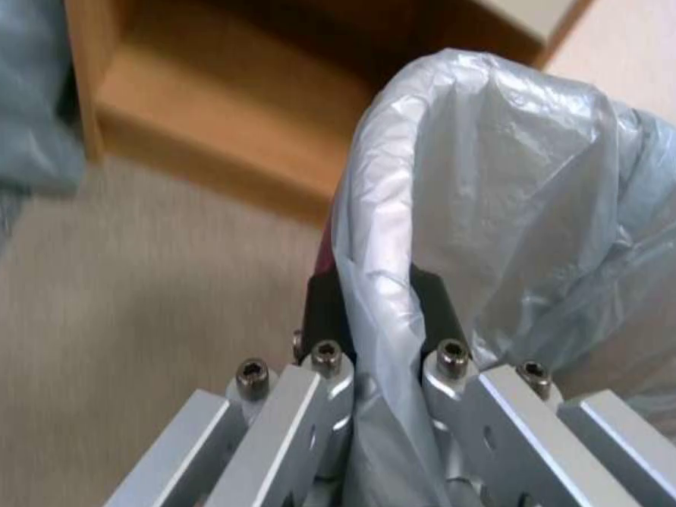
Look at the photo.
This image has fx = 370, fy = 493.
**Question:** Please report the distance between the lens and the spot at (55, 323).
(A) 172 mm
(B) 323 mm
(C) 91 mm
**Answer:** B

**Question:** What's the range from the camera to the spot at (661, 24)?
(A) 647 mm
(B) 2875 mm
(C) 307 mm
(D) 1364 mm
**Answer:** A

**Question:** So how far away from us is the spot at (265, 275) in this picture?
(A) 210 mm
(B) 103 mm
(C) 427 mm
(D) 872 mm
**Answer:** C

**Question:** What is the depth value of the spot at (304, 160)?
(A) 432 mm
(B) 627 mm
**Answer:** A

